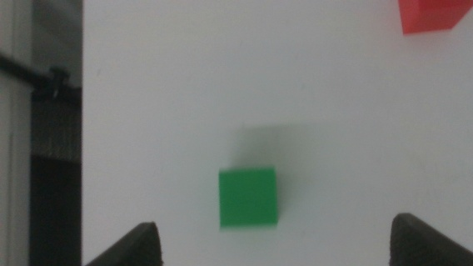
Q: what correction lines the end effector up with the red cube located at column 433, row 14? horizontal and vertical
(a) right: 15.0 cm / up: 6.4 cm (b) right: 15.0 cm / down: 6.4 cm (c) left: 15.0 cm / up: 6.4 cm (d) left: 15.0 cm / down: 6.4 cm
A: (a) right: 15.0 cm / up: 6.4 cm
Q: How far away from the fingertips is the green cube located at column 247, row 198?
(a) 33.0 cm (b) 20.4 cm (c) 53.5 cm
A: (b) 20.4 cm
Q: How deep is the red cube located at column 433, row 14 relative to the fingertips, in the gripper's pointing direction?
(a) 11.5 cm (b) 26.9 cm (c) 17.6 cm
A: (b) 26.9 cm
